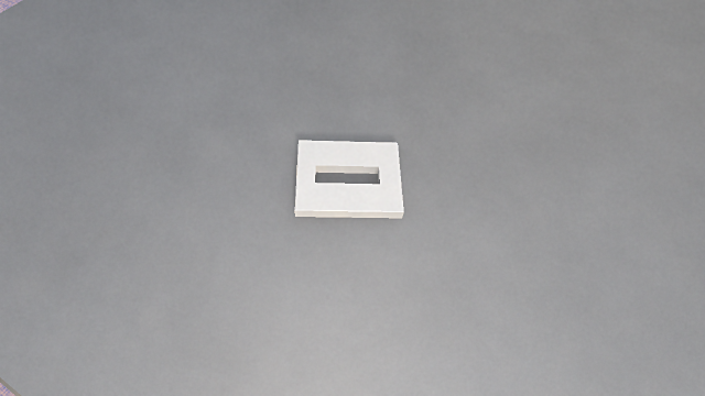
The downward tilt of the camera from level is 58 degrees.
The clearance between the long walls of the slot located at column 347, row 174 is 14 millimetres.
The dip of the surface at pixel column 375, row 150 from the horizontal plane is 0 degrees.
